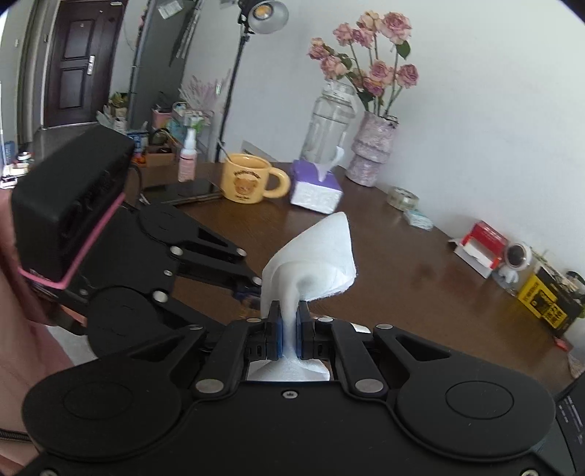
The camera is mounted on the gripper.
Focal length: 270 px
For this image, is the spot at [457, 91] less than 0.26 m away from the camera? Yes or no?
no
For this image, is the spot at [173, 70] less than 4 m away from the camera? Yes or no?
yes
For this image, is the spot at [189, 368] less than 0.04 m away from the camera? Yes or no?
no
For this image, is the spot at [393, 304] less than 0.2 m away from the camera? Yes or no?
no
